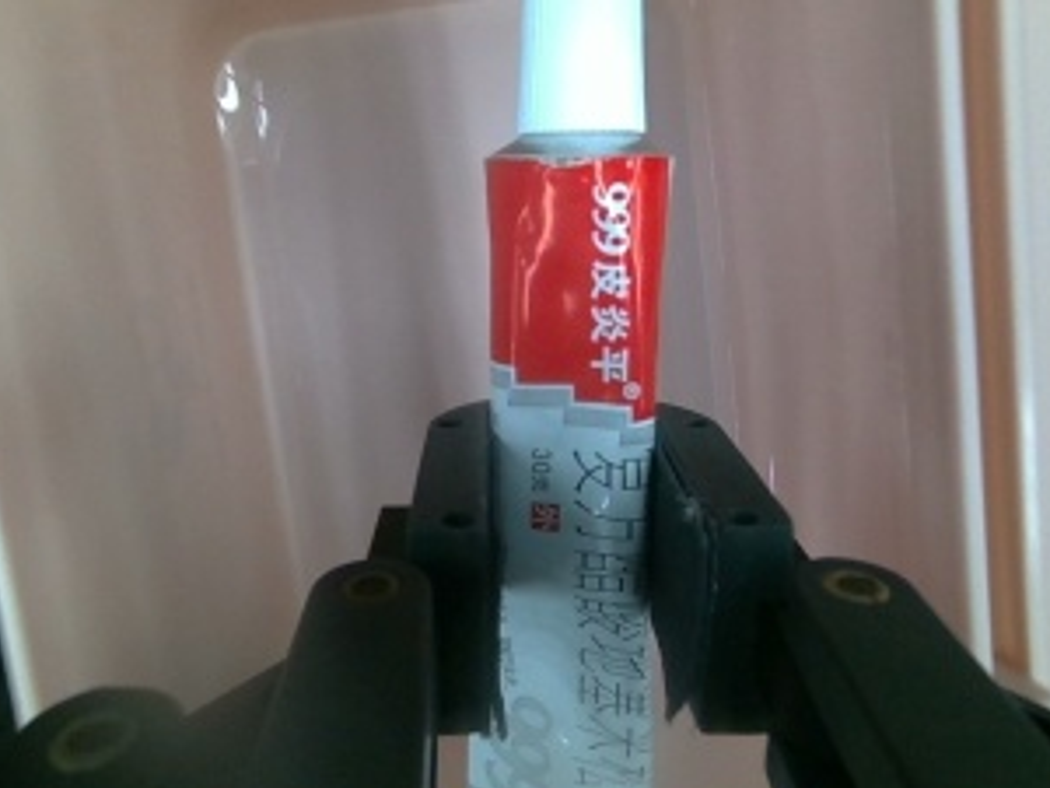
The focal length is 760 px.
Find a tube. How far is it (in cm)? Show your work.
Position in the image: (575, 180)
Endpoints: (495, 419), (653, 421)
Span in pixels = sqrt((653 - 495)^2 + (421 - 419)^2) = 158 px
Physical span: about 1.9 cm
Distance = focal length * physical span / span in pixels = 760 * 1.9 / 158 = 9.1 cm
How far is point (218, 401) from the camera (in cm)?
21.7
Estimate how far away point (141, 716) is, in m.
0.060
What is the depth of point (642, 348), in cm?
8.8
